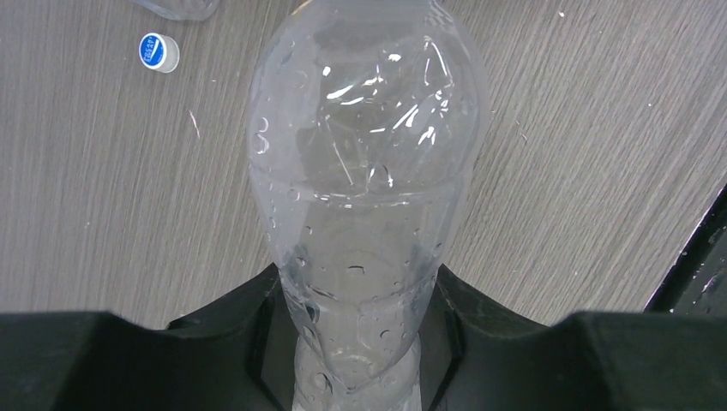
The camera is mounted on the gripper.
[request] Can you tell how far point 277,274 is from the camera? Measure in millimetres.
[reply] Approximately 106 millimetres.
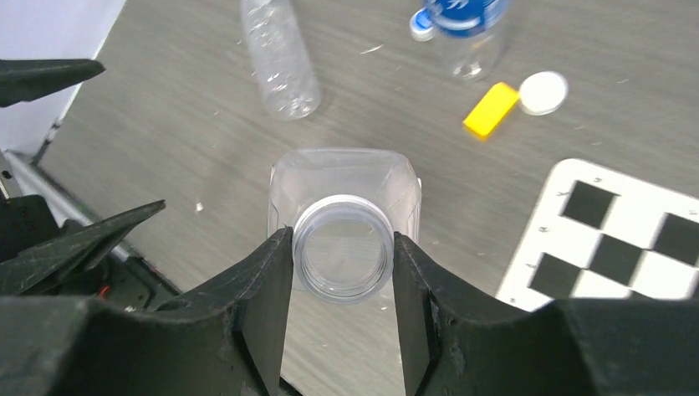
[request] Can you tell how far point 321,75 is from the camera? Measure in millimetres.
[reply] Approximately 440 millimetres.
